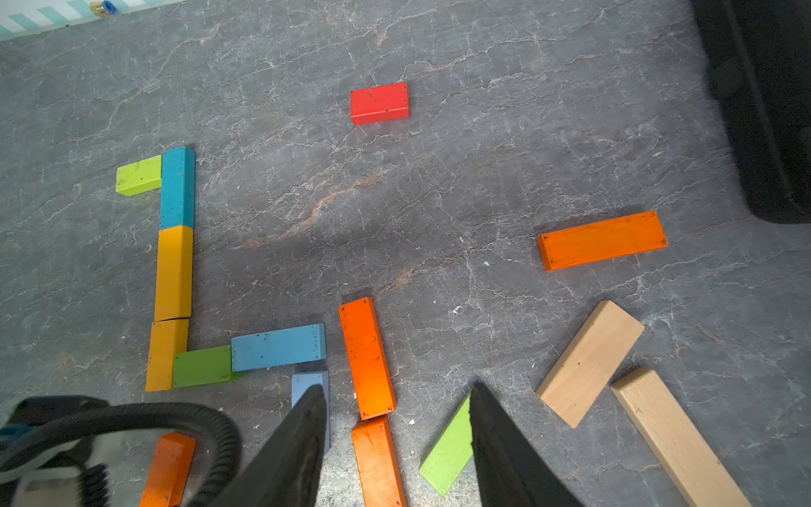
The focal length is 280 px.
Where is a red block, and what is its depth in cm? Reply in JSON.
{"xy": [381, 102], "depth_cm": 29.2}
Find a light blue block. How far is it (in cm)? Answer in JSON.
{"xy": [291, 345], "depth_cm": 25.7}
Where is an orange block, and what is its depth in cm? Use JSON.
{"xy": [632, 235], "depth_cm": 22.8}
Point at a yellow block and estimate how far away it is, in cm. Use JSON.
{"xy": [170, 331], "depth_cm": 28.0}
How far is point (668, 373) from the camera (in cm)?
21.7
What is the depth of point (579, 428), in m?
0.22
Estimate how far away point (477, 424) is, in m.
0.09
